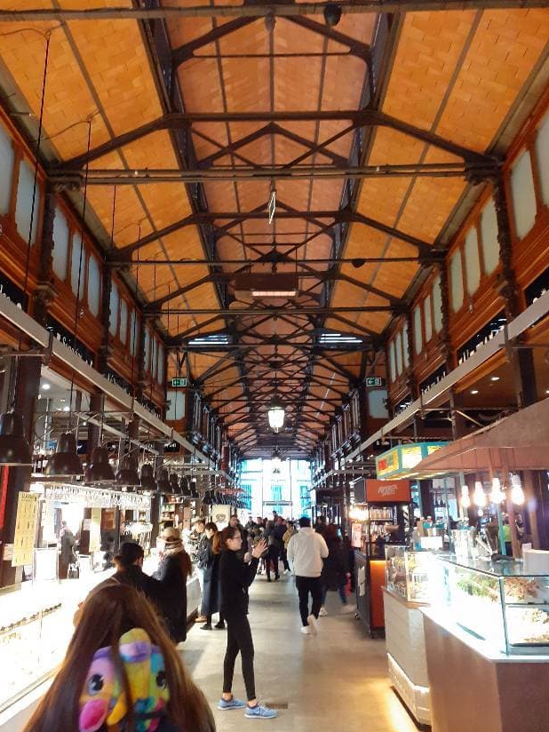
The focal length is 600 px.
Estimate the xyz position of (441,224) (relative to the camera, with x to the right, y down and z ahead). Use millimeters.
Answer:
(2719, -2315, 9721)

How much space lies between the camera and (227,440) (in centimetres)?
3272

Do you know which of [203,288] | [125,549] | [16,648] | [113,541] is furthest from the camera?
[203,288]

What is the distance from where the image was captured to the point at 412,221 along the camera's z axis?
9942mm

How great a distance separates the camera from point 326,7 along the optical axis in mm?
5173

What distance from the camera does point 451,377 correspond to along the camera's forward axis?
29.8ft

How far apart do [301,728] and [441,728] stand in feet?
3.90

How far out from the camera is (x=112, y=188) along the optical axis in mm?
8679

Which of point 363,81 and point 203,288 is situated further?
point 203,288

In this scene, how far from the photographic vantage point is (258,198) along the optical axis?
11.9 meters

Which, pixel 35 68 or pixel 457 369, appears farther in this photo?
pixel 457 369

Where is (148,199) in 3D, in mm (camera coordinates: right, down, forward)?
(-1991, -2640, 9385)

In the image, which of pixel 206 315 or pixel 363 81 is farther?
pixel 206 315

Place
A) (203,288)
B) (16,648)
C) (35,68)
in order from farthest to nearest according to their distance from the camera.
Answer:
(203,288) → (35,68) → (16,648)

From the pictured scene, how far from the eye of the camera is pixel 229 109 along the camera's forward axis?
355 inches

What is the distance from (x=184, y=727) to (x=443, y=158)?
325 inches

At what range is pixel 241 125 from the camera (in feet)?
30.7

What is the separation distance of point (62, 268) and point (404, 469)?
5963 mm

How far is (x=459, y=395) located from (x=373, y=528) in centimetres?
388

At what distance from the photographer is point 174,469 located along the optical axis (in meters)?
16.5

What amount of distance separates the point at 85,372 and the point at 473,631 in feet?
18.1

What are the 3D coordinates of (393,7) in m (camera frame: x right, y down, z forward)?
(1.04, -3.12, 5.15)

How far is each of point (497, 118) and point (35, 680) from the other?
293 inches
